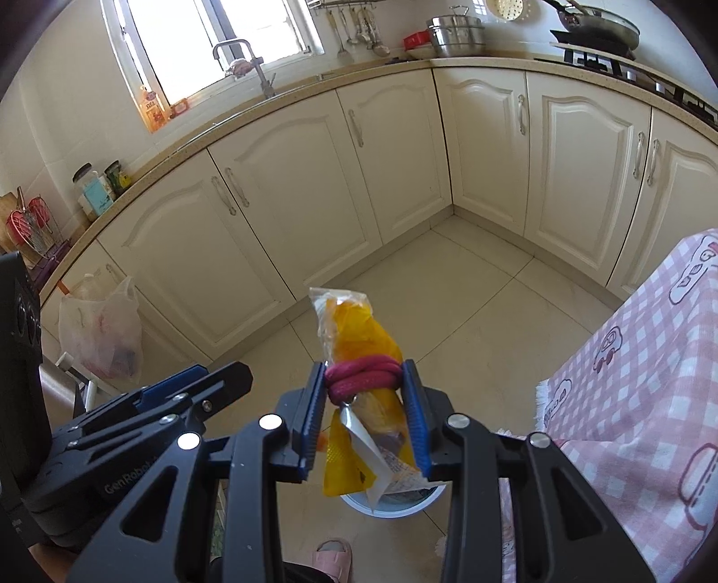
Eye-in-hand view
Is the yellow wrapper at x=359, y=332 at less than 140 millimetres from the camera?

yes

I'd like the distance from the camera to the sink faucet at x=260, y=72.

It's 808 millimetres away.

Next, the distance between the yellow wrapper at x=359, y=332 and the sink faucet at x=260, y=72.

About 1264 millimetres.

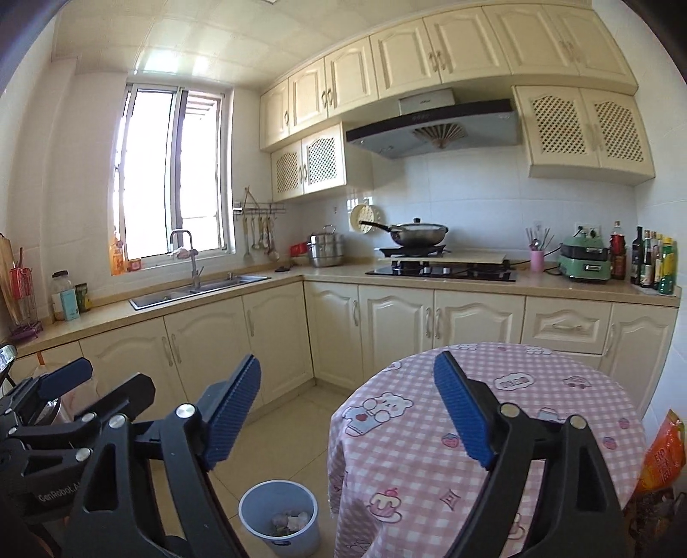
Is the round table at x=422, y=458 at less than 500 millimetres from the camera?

yes

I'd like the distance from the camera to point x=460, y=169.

It's 1411 millimetres away.

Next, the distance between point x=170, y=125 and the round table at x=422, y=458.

About 2226 millimetres.

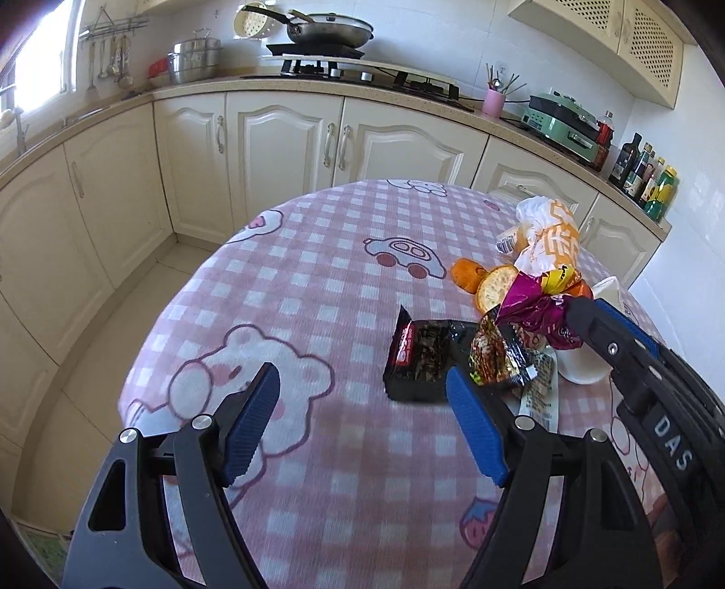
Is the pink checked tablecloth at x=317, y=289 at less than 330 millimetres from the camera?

yes

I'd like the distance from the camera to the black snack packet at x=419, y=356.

It's 149 millimetres away.

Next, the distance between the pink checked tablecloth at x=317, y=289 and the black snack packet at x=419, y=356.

About 79 millimetres.

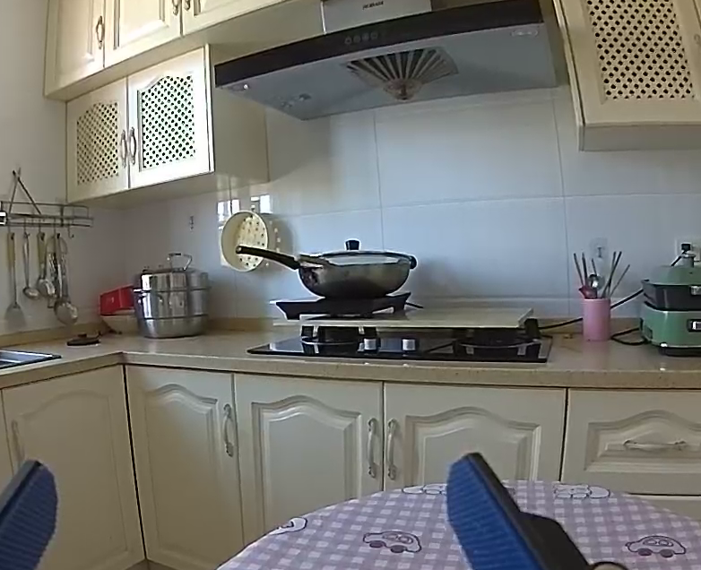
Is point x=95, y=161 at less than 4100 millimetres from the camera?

yes

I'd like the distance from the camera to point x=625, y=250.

It's 1482 millimetres away.

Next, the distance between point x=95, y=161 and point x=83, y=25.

About 551 millimetres.

